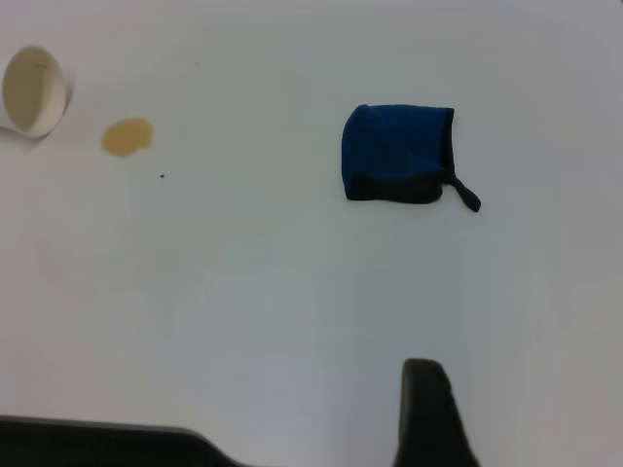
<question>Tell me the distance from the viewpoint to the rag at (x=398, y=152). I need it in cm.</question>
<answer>Estimated at 60.9 centimeters.</answer>
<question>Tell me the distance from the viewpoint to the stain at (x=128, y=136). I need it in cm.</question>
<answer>Estimated at 62.6 centimeters.</answer>
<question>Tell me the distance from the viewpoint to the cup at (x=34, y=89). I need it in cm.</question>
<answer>Estimated at 61.3 centimeters.</answer>
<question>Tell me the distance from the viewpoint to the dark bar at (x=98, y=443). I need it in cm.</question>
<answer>Estimated at 46.2 centimeters.</answer>
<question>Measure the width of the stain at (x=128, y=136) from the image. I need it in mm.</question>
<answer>Maybe 56 millimeters.</answer>
